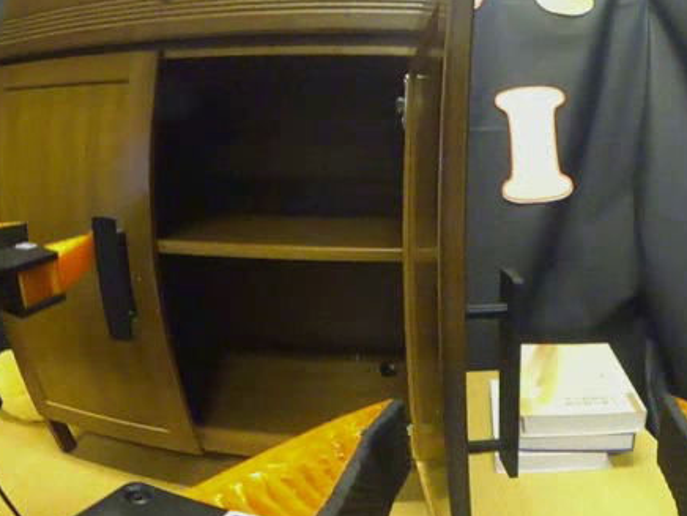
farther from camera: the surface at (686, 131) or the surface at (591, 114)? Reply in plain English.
That would be the surface at (591, 114).
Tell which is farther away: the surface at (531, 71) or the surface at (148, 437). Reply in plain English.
Probably the surface at (531, 71).
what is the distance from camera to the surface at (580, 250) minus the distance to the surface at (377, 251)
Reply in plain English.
It's 26.7 inches deeper.
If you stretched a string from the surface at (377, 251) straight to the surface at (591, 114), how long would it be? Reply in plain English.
Estimated: 37.3 inches.
